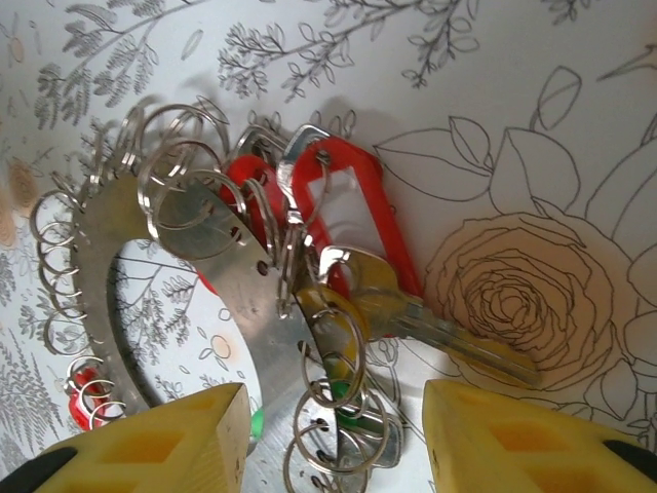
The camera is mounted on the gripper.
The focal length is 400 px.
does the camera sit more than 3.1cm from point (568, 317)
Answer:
Yes
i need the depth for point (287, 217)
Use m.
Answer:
0.101m
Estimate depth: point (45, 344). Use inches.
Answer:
8.7in
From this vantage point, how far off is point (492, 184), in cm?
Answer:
7.8cm
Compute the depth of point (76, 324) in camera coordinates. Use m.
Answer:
0.198m
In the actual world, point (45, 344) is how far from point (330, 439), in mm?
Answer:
195mm
